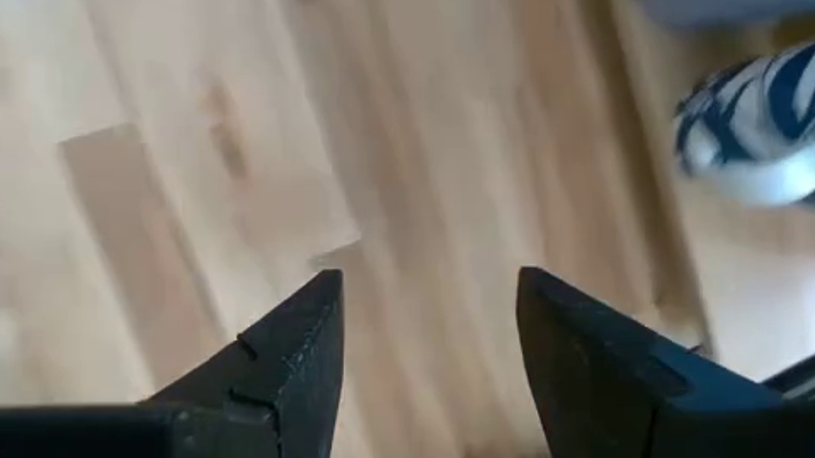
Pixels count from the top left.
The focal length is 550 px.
Q1. Given the gripper's current pointing direction, how far ahead of the fingertips is the mug seen at 798,121 in cm?
A1. Still 13cm.

Q2. Left/right offset of the mug seen at 798,121 with respect to the end effector in cm?
A2. About 16cm to the right, I think.

